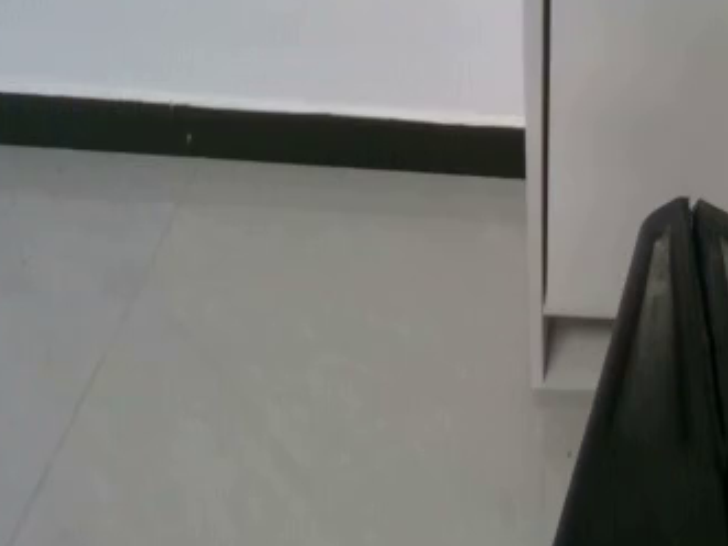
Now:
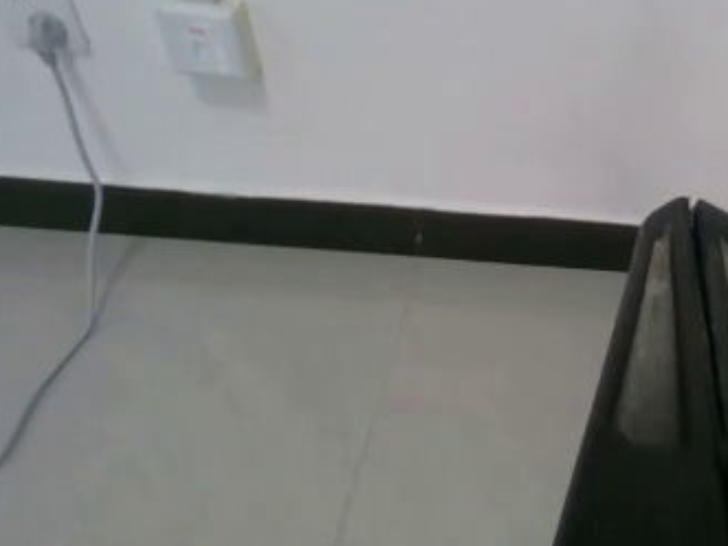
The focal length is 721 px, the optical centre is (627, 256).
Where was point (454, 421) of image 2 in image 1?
[191, 344]
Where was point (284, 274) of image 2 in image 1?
[28, 175]
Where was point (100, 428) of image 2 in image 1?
out of view
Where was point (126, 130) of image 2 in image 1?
out of view
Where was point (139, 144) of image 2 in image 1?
out of view
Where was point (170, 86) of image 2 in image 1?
out of view
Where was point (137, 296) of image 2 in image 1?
out of view
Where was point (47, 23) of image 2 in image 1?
out of view
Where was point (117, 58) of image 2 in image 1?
out of view
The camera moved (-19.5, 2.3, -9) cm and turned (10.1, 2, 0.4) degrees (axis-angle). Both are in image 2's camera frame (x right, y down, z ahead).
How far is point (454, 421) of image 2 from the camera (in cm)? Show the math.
In image 1: (191, 344)
Lens distortion: small
Without the rotation = (191, 344) rotated by (-10.1, -2, -0.4) degrees = (139, 484)
Parallax in x = 139 - 454 = -315 px
Pixels from centre = 139 - 627 = -488 px
Depth = (focal length * move right - pixels from centre * move ahead) / parallax = (721 * (-19.5) - (-488) * (-9)) / (-315) = (-14059.5 - 4392) / (-315) = -18451.5 / (-315) = 58.6 cm
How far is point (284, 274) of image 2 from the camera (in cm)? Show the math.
In image 1: (28, 175)
Lens distortion: small
Without the rotation = (28, 175) rotated by (-10.1, -2, -0.4) degrees = (-14, 306)
Parallax in x = -14 - 284 = -298 px
Pixels from centre = -14 - 627 = -641 px
Depth = (focal length * move right - pixels from centre * move ahead) / parallax = (721 * (-19.5) - (-641) * (-9)) / (-298) = (-14059.5 - 5769) / (-298) = -19828.5 / (-298) = 66.5 cm
